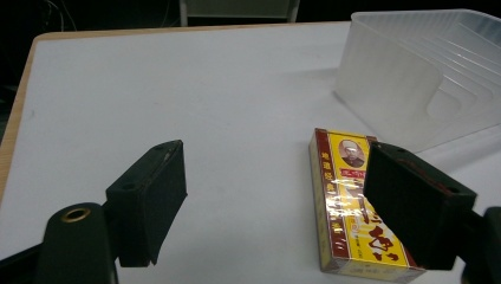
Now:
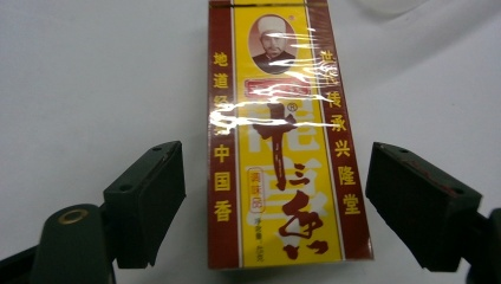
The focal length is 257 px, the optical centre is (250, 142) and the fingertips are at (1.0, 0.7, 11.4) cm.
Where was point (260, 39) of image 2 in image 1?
[344, 150]
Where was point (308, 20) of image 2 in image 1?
[368, 145]
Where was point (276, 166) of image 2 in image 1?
[362, 211]
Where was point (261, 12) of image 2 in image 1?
[343, 138]
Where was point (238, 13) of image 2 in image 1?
[331, 136]
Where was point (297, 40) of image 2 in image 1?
[364, 154]
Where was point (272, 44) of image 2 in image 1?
[351, 153]
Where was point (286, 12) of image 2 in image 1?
[356, 140]
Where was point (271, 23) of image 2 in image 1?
[349, 143]
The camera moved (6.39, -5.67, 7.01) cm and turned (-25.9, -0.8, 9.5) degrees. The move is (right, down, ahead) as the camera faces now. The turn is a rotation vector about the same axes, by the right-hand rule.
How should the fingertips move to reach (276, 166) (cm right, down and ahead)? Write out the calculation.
In image 1: (362, 211)
Lens distortion: small
With the camera's turn undone = (362, 211) rotated by (25.9, 0.8, -9.5) degrees = (366, 73)
Parallax in y = 73 - 166 = -93 px
Pixels from centre = 73 - 142 = -69 px
Depth = (focal length · move down - pixels from centre · move ahead) / parallax = (257 · (-5.67) - (-69) · 7.01) / (-93) = (-1457.19 - (-483.69)) / (-93) = -973.5 / (-93) = 10.5 cm
Right of the camera = (x - centre x) · depth / focal length = (276 - 250) · 10.5 / 257 = 1.1 cm
Down from the camera = (y - centre y) · depth / focal length = (166 - 142) · 10.5 / 257 = 1.0 cm
Offset = (right, down, depth) - fingertips = (1.1, 1.0, 10.5) - (1.0, 0.7, 11.4) = (0.1, 0.3, -0.9) cm
Between the fingers? yes
